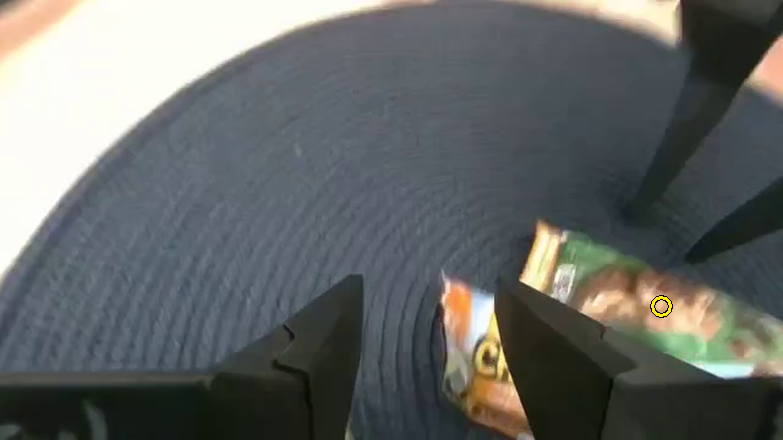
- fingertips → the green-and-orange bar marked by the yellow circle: 83mm.
